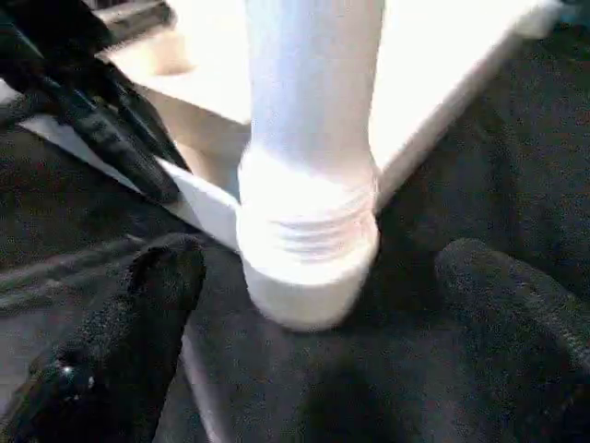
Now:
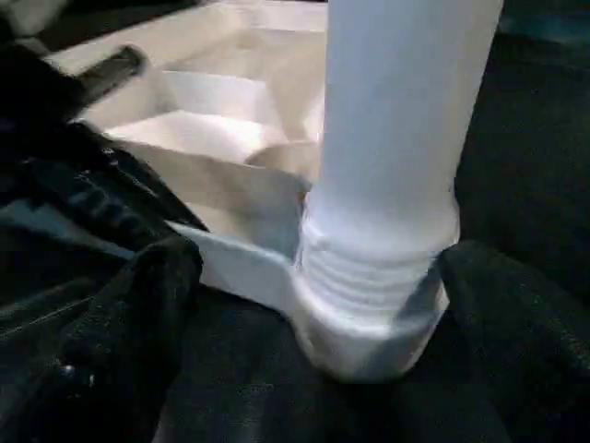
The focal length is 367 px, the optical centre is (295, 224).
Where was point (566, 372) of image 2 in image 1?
on the gripper
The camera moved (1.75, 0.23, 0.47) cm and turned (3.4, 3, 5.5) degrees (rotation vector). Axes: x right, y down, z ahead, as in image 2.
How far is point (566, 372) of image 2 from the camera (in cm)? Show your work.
Same point in image 1: it moves with the camera, so can't triangulate
Estimated depth: about 5.7 cm
